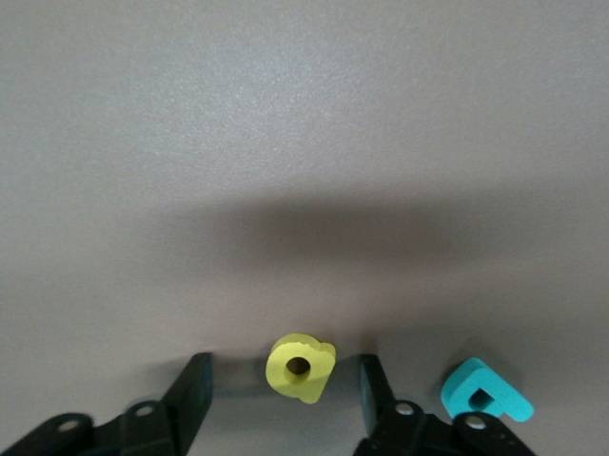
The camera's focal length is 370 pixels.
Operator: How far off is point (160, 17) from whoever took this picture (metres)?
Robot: Its depth is about 0.132m.
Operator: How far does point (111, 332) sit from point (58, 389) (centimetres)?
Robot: It's about 3.7cm.
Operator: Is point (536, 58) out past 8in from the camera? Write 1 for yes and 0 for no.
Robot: 0
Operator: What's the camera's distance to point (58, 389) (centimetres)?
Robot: Maybe 15.8cm.
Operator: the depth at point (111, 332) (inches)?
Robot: 6.0in.
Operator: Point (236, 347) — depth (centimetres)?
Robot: It's 15.3cm away.
